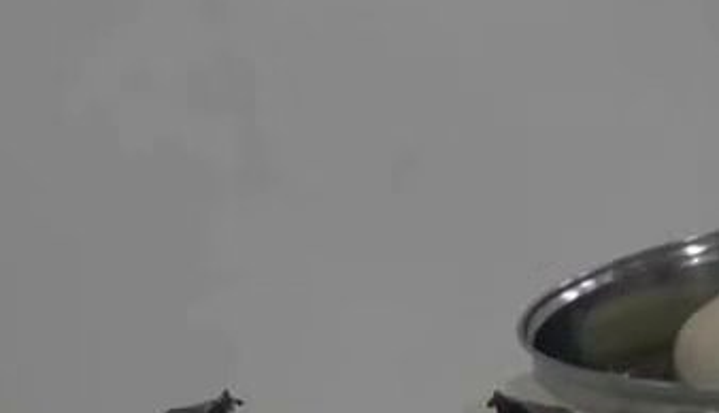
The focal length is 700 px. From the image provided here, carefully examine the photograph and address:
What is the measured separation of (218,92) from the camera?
61.8 centimetres

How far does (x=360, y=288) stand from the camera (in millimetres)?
650

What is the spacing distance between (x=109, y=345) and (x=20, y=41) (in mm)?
273

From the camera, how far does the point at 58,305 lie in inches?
23.64

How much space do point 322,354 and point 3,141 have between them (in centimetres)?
33.8

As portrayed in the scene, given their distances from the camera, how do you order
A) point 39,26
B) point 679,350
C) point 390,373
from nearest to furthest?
point 679,350 → point 39,26 → point 390,373

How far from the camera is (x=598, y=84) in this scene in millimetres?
682

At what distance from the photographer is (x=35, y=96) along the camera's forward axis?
0.590m

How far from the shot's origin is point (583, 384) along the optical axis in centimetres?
29.6

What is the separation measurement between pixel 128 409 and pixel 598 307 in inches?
16.48

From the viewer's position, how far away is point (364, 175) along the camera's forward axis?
646 mm

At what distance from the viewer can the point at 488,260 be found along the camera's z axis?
2.202ft

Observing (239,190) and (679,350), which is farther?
(239,190)

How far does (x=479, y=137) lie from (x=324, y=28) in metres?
0.174

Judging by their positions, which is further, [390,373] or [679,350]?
[390,373]

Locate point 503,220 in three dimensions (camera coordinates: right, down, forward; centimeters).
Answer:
(13.5, 1.4, 67.1)

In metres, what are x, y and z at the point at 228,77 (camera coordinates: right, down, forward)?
(-0.116, -0.112, 0.620)

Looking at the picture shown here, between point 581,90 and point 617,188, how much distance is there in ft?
0.331

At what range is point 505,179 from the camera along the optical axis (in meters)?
0.670

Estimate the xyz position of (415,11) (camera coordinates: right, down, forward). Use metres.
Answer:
(0.050, -0.175, 0.647)

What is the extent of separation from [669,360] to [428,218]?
26.5 centimetres

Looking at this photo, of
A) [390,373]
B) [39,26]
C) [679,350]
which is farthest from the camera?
[390,373]

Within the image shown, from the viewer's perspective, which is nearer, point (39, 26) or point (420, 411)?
point (39, 26)
